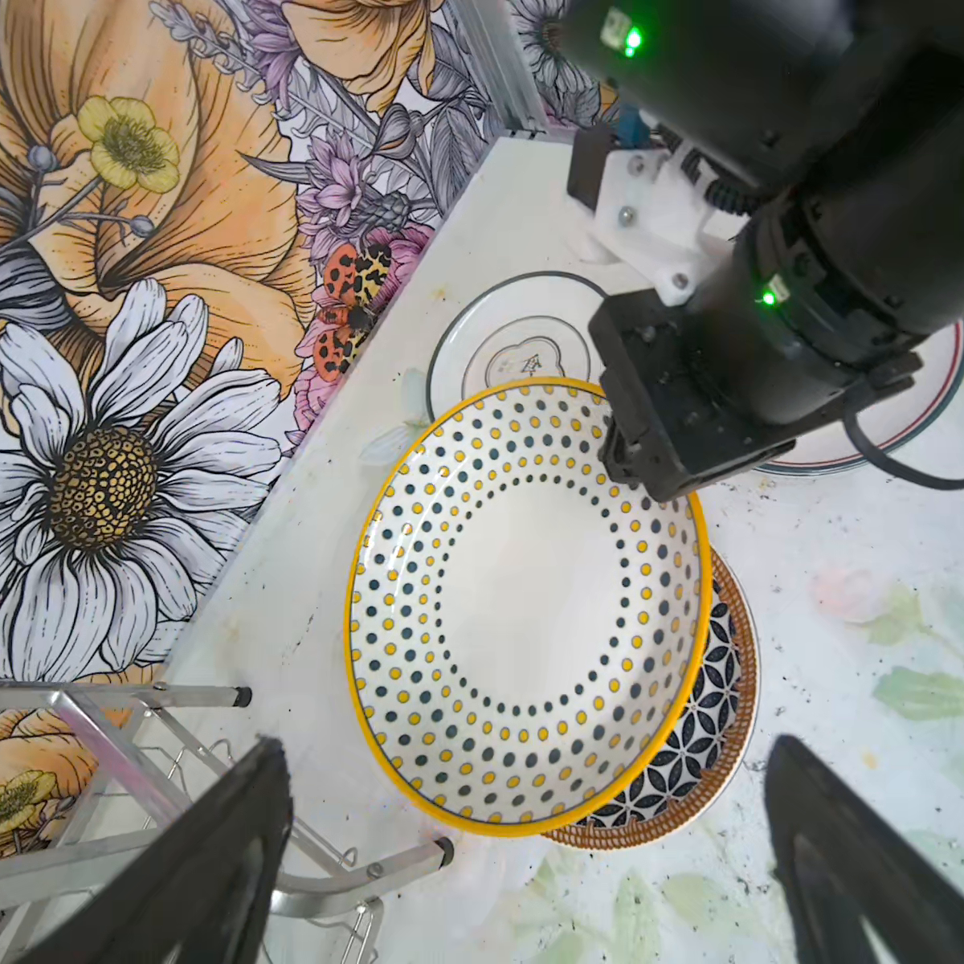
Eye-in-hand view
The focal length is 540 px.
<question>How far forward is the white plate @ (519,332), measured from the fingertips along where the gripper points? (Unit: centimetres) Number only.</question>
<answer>42.6</answer>
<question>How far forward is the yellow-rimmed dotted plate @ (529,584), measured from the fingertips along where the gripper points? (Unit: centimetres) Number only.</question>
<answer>17.5</answer>
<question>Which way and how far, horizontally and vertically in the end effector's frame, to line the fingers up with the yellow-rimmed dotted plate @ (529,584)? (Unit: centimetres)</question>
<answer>0.3 to the right, 9.8 down</answer>
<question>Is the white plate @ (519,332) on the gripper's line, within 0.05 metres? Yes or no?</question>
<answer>yes</answer>
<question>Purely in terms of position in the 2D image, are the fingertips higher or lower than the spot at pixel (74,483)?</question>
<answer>lower</answer>
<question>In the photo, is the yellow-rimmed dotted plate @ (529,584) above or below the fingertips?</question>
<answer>above</answer>
